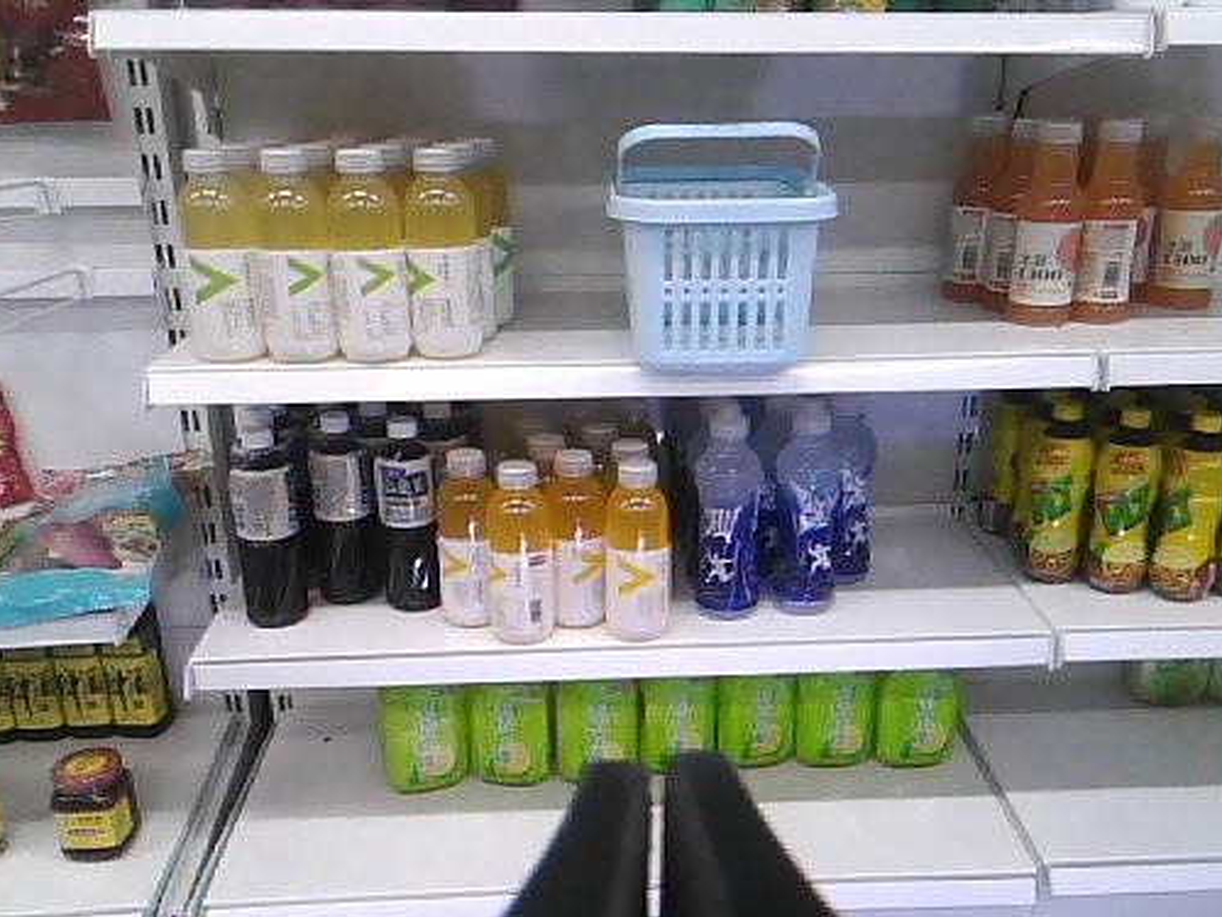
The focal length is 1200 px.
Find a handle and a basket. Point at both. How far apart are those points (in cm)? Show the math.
Handle: pixel (661, 133), depth: about 99.8 cm
Basket: pixel (719, 238), depth: about 101.7 cm
Offset in the image plane: about 9.6 cm
Depth offset = 101.7 - 99.8 = 1.9 cm
Straight-line distance = sqrt(offset in the image plane^2 + depth offset^2) = sqrt(9.6^2 + 1.9^2) = 9.8 cm
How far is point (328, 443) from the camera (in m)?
1.254
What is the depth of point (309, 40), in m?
0.975
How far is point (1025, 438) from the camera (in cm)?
141.1
